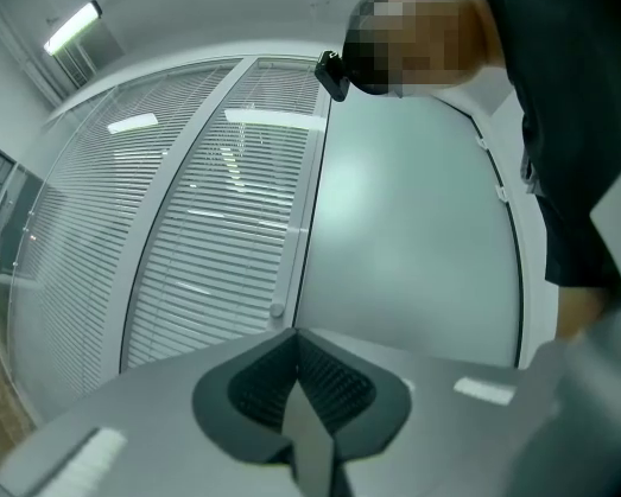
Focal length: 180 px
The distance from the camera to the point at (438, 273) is 0.434 meters.
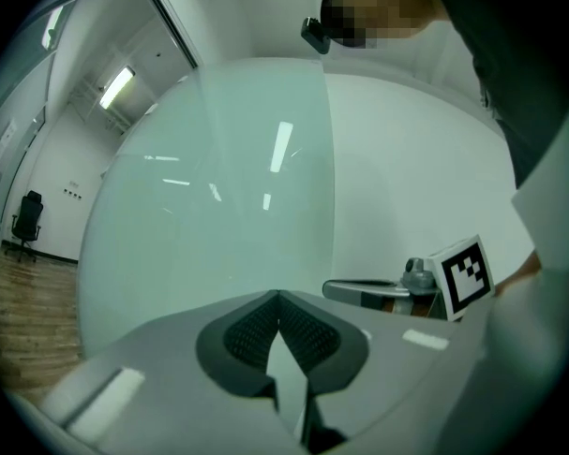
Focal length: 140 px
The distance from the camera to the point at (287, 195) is 0.434 meters.
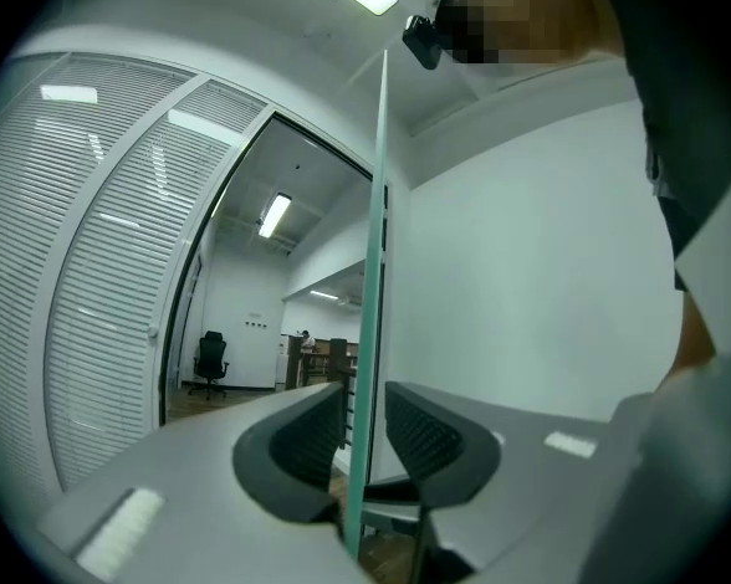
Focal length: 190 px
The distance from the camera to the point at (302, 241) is 3.364 meters.
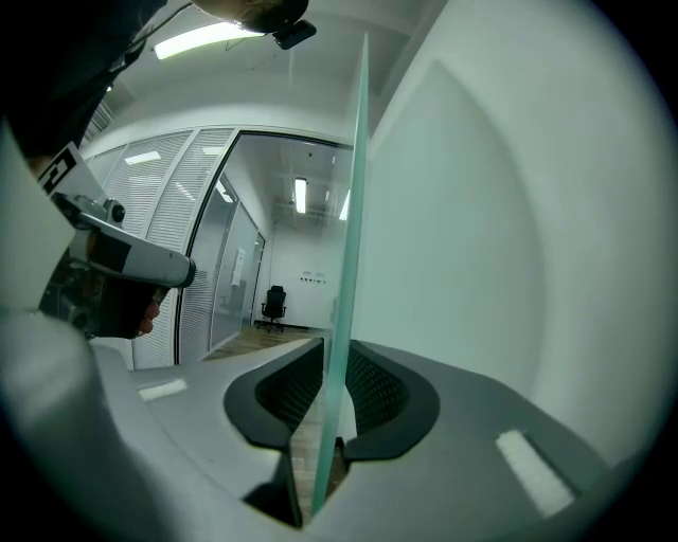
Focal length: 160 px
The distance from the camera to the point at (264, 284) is 3.486 meters.
